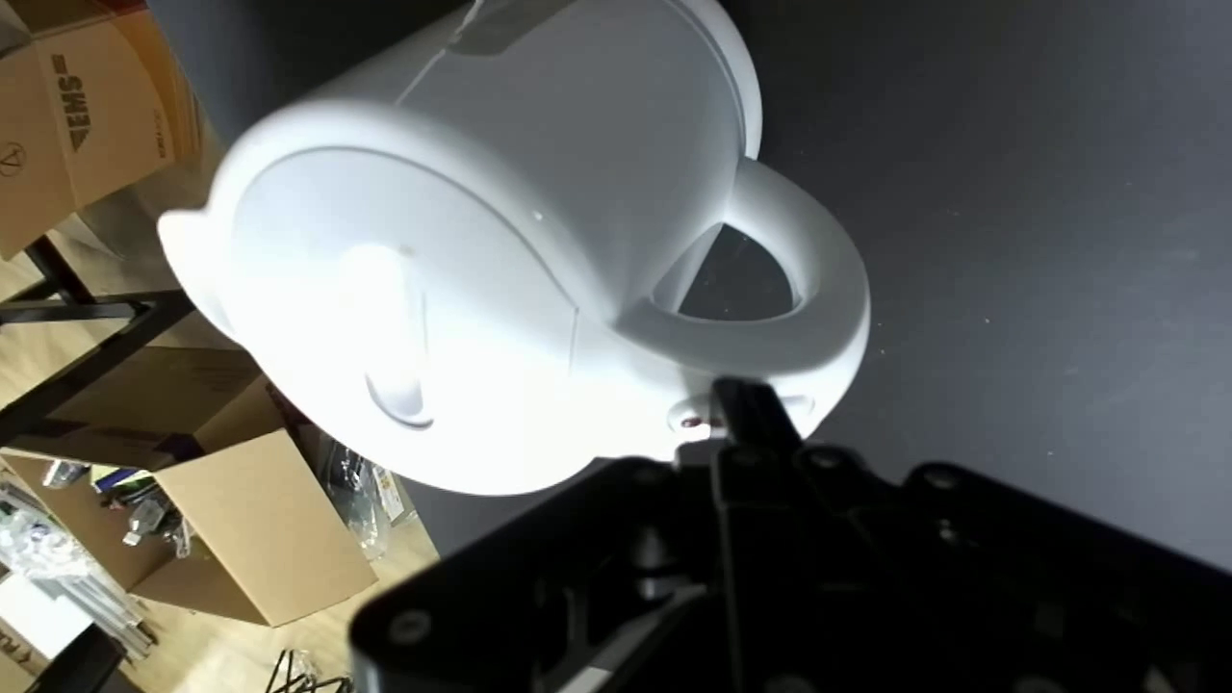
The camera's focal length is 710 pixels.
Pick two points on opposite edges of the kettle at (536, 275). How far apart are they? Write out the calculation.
True size ≈ 18.7 cm
Opposite edges: (297, 406), (758, 154)
Size in the image = √((758 - 297)² + (406 - 154)²) = 525 px
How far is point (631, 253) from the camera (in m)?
0.174
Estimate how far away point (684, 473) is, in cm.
13.1
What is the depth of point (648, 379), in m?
0.170
